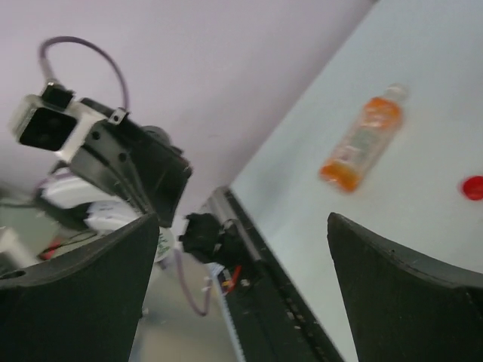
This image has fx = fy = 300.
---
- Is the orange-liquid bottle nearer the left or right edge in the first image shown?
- right
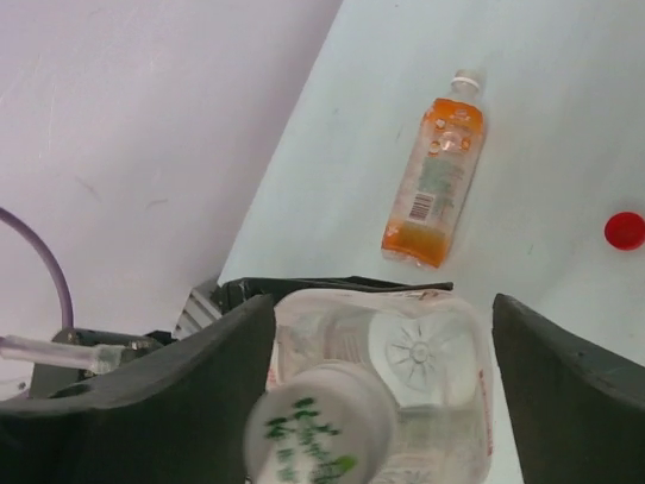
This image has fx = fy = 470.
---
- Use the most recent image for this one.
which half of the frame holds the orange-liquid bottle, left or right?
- right
